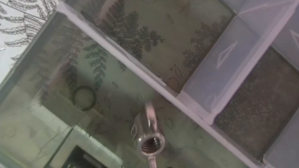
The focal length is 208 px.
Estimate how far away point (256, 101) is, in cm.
14.5
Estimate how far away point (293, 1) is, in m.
0.08
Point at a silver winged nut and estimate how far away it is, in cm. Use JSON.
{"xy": [148, 139], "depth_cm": 12.2}
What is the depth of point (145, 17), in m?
0.14
